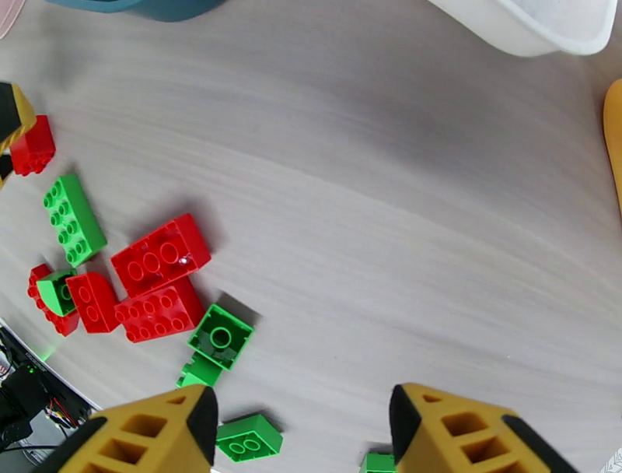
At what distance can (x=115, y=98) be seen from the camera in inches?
7.03

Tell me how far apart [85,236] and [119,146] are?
0.067 metres

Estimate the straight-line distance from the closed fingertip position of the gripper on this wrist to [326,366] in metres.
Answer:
0.123

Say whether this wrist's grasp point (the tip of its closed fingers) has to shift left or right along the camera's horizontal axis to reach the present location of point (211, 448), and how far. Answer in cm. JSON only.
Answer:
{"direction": "left", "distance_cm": 3.3}

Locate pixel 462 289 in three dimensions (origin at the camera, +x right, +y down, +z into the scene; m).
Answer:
(0.092, 0.030, 0.182)

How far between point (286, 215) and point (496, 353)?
0.559ft

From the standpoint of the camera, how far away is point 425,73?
0.153 meters

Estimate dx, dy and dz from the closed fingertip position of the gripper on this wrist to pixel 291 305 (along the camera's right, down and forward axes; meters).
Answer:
(-0.013, -0.009, 0.109)

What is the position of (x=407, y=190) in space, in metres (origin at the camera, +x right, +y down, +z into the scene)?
(0.053, -0.027, 0.172)

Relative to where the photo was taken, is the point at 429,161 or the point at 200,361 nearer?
the point at 429,161

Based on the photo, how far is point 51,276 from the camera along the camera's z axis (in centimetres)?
20.2

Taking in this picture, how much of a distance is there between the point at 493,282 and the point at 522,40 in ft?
0.464

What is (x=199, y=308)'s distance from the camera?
0.663ft

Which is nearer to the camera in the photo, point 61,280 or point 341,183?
point 341,183

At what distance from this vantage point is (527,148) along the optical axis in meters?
0.154

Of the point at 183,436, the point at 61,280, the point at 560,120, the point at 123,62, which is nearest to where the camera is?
the point at 183,436

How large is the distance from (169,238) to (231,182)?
4.9cm

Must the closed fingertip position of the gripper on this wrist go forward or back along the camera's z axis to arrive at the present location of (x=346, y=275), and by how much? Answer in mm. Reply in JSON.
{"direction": "forward", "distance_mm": 99}

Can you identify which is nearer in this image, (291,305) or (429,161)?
(429,161)

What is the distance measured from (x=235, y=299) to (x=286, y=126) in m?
0.109

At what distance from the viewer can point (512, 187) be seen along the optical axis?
0.162m

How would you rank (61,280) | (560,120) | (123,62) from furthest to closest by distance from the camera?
(61,280)
(123,62)
(560,120)

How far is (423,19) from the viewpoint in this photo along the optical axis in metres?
0.144

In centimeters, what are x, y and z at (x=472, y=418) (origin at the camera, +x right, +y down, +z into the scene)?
(4.2, 4.6, 6.6)

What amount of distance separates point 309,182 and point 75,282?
18.8 centimetres

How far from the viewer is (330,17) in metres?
0.152

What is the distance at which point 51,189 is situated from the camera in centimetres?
17.9
